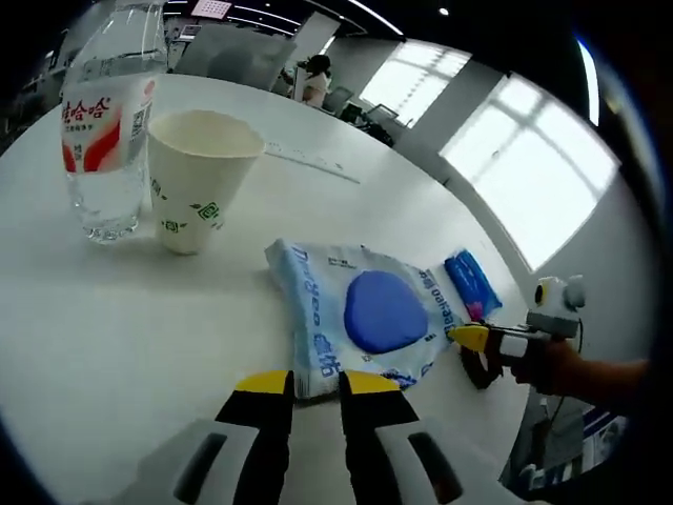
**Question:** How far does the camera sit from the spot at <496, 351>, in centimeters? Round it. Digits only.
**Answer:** 16

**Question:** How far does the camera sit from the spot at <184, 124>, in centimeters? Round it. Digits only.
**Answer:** 10

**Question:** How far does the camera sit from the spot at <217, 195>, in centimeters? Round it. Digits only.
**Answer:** 11

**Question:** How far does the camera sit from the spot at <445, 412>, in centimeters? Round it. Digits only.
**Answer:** 16

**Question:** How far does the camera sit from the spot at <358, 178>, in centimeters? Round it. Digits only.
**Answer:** 34

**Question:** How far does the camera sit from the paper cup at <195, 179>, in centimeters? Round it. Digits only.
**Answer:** 10

